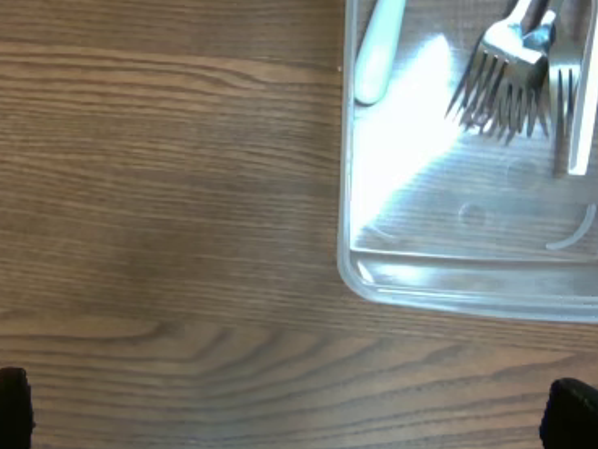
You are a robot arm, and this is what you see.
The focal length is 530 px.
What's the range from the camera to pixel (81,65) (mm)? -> approx. 311mm
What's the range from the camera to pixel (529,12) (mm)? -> approx. 313mm
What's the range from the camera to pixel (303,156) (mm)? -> approx. 316mm
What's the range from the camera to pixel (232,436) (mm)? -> approx. 319mm
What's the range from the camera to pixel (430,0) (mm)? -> approx. 315mm
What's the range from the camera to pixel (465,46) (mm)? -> approx. 316mm
